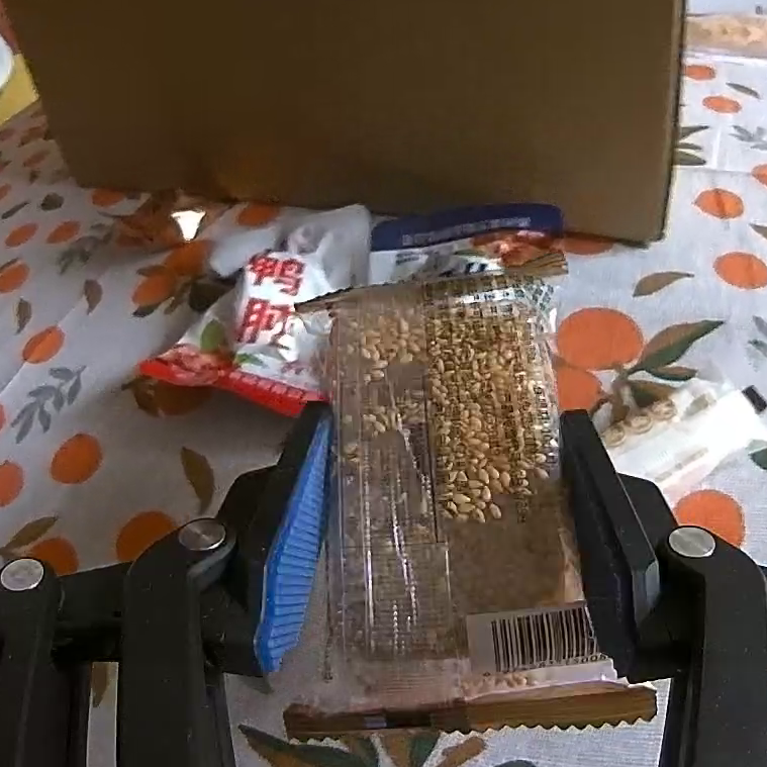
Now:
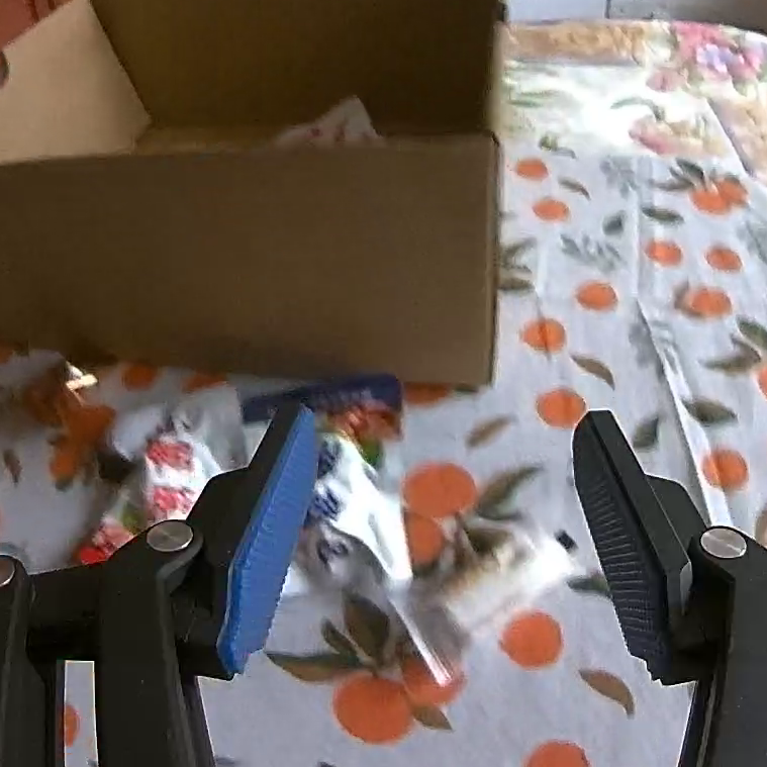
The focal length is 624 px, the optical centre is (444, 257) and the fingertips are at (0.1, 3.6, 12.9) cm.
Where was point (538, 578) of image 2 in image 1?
[719, 434]
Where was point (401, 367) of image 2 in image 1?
[564, 202]
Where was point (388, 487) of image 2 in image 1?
[541, 325]
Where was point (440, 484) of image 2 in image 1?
[603, 330]
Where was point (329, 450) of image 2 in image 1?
[473, 272]
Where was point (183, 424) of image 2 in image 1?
[298, 245]
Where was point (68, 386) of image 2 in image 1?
[173, 215]
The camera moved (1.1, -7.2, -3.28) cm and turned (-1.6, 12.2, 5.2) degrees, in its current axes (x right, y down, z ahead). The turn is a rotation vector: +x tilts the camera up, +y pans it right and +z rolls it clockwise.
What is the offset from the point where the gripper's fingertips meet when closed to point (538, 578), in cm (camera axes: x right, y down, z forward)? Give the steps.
Match in image 1: (719, 434)
Lens distortion: too large to triangulate
Depth ≈ 19.6 cm
Right of the camera ≈ 3.3 cm
Down from the camera ≈ 11.2 cm
From the fingertips = (right, down, depth) − fingertips = (3.3, 11.2, 19.6) − (0.1, 3.6, 12.9) = (3.2, 7.6, 6.7) cm
Would the fingertips close on that exact spot? no
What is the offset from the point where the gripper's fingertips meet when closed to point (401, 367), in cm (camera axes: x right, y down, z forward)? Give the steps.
Match in image 1: (564, 202)
Lens distortion: small
Corrected for the turn = (564, 202) rotated by (1.6, -12.2, -5.2) degrees = (424, 181)
Shift in y = 181 − 367 = -186 px
Pixels from centre = 181 − 257 = -76 px
Depth = (focal length × move down − pixels from centre × move ahead) ÷ shift = (624 × (-7.2) − (-76) × (-3.28)) ÷ (-186) = (-4492.8 − 249.28) ÷ (-186) = -4742.08 ÷ (-186) = 25.5 cm
Right of the camera = (x − centre x) × depth ÷ focal length = (401 − 444) × 25.5 ÷ 624 = -1.8 cm
Down from the camera = (y − centre y) × depth ÷ focal length = (367 − 257) × 25.5 ÷ 624 = 4.5 cm
From the fingertips = (right, down, depth) − fingertips = (-1.8, 4.5, 25.5) − (0.1, 3.6, 12.9) = (-1.9, 0.9, 12.6) cm
Would the fingertips close on that exact spot? no
